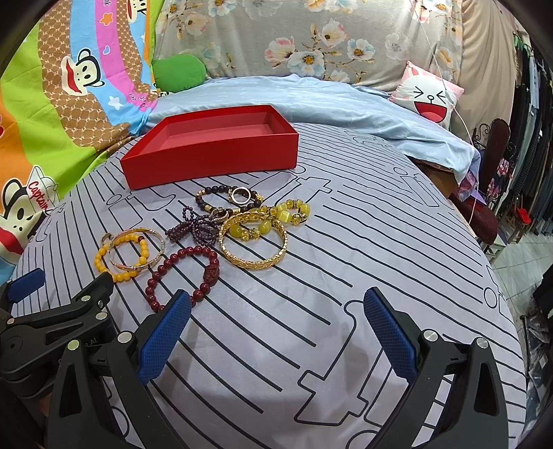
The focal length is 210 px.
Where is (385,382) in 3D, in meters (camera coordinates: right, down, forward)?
(0.069, 0.096, 0.099)

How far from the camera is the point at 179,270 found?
0.534ft

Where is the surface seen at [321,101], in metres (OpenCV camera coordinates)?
(0.140, -0.413, 0.577)

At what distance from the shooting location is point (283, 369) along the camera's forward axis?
11.1 cm

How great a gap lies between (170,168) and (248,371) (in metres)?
0.247

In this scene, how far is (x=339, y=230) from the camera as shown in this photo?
198mm

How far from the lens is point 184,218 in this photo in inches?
8.19

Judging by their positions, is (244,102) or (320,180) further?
(244,102)

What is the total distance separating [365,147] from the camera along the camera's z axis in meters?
0.366

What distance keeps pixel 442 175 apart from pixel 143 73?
1254 millimetres

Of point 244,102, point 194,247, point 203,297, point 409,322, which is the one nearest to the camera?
point 409,322

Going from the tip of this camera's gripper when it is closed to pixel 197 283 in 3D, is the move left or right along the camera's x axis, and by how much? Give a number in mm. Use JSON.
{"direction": "left", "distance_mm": 63}

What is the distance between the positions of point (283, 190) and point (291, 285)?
0.125 m

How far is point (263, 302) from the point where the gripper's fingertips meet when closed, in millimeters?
24

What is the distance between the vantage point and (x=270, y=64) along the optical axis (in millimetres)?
992

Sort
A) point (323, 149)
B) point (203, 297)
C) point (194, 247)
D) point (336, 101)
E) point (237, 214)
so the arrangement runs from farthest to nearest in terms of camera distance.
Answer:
1. point (336, 101)
2. point (323, 149)
3. point (237, 214)
4. point (194, 247)
5. point (203, 297)

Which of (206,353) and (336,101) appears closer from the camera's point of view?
(206,353)

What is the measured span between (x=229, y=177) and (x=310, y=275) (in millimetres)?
172

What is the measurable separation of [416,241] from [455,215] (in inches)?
4.74

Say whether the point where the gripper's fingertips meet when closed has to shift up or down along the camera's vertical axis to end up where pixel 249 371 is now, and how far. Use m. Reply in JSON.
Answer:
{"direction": "down", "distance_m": 0.048}

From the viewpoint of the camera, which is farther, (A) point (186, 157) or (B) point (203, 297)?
(A) point (186, 157)

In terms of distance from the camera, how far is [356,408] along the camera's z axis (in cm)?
8.8

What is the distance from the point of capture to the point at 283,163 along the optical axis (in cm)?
27.0

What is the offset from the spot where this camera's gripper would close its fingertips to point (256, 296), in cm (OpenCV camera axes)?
(-1.6, 1.0, 2.0)

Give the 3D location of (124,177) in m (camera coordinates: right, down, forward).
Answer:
(-0.255, -0.091, 0.282)

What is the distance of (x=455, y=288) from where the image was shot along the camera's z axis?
0.477 feet

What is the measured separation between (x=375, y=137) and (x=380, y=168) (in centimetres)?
20.7
